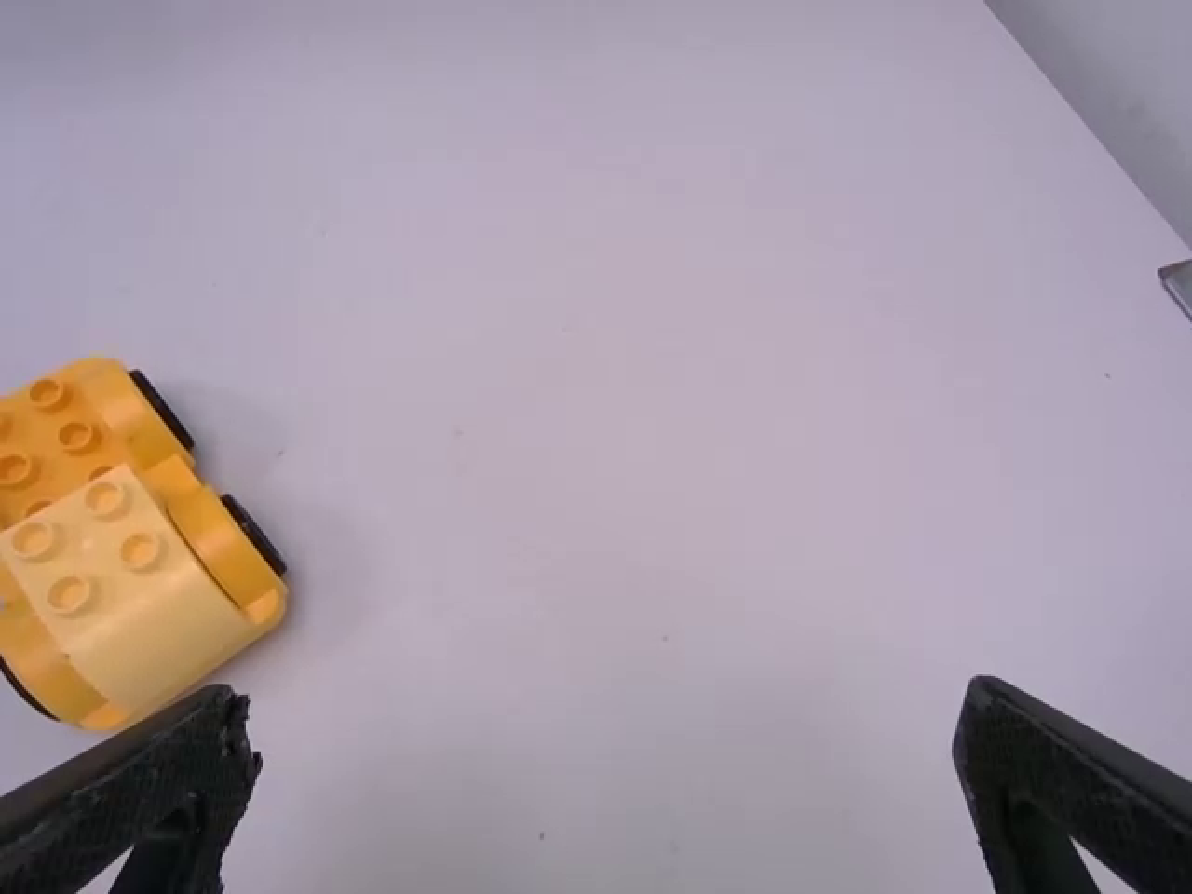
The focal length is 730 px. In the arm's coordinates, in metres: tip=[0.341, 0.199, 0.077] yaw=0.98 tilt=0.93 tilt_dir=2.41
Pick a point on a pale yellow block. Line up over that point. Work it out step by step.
Pale yellow block: at (161, 608)
Going straight down, the gripper lands at: (530, 773)
Offset right in the image: about -0.089 m
Offset up in the image: about 0.033 m
Image right, in the arm's axes = (cos(yaw), sin(yaw)) = (cos(0.98), sin(0.98)) = (0.557, 0.830)
Image up, in the arm's axes = (-sin(yaw), cos(yaw)) = (-0.830, 0.557)
Move = offset right * image right + offset up * image up = -0.089 * (0.557, 0.830) + 0.033 * (-0.830, 0.557) = (-0.077, -0.055) m
Goal = tip + move = (0.341, 0.199) + (-0.077, -0.055) = (0.264, 0.144) m
Length of the move = sqrt((-0.077)^2 + (-0.055)^2) = 0.095 m
Already lined up (within 0.02 m)? 0.095 >= 0.02, so no
